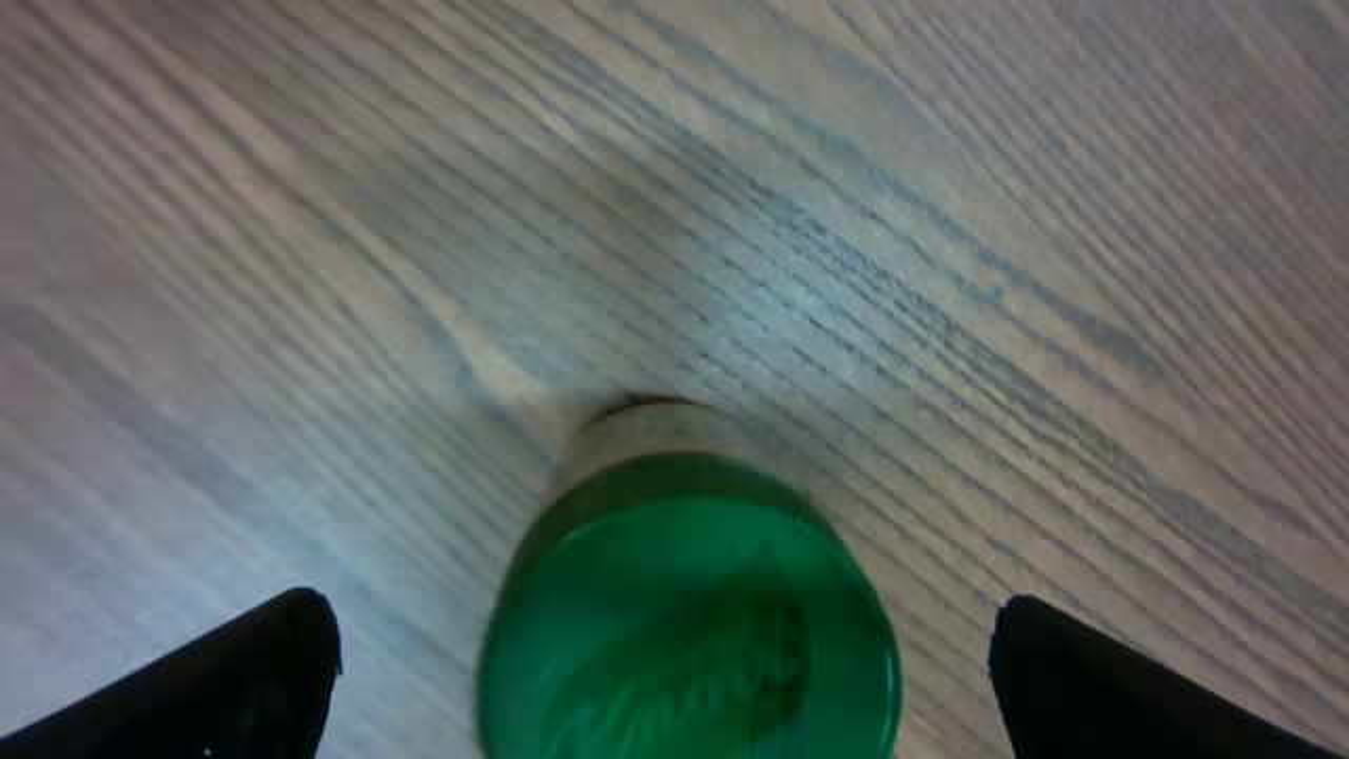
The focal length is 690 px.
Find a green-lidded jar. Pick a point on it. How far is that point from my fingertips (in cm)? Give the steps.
Where the fingertips would meet: pixel (667, 628), depth ≈ 9.5 cm
Green-lidded jar: pixel (690, 639), depth ≈ 10.0 cm
Ahead = object depth - fingertip depth = 10.0 - 9.5 = 0.5 cm
Right of the fingertips ≈ 0.3 cm
Down from the fingertips ≈ 0.4 cm
Straight-line distance = √(ahead² + right² + down²) = √(0.5² + 0.3² + 0.4²) = 0.7 cm
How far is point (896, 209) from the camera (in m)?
0.180
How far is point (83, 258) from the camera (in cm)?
17.1
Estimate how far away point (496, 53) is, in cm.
17.0
